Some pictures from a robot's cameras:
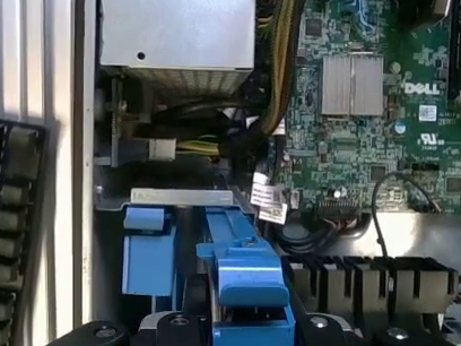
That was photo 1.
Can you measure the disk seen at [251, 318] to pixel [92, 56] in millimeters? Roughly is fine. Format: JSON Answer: {"answer_mm": 117}
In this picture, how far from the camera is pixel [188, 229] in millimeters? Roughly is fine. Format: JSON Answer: {"answer_mm": 219}
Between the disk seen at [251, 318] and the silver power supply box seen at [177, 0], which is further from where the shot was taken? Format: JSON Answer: {"answer": "silver power supply box"}
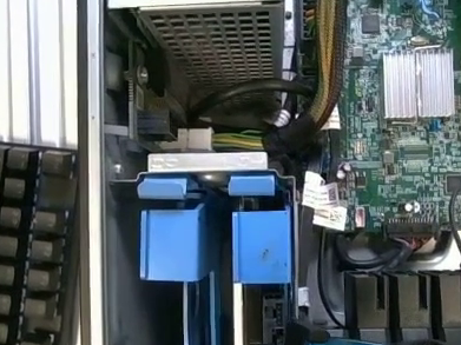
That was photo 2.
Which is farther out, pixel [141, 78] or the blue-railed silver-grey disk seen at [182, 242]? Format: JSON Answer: {"answer": "pixel [141, 78]"}
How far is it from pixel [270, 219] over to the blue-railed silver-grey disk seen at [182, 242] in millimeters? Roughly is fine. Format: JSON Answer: {"answer_mm": 34}
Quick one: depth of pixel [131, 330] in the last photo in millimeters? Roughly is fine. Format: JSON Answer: {"answer_mm": 189}
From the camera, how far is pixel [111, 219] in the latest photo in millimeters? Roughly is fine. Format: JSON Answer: {"answer_mm": 170}
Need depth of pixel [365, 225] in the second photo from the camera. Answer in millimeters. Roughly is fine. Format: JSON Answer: {"answer_mm": 297}
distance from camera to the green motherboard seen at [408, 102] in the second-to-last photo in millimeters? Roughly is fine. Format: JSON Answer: {"answer_mm": 337}
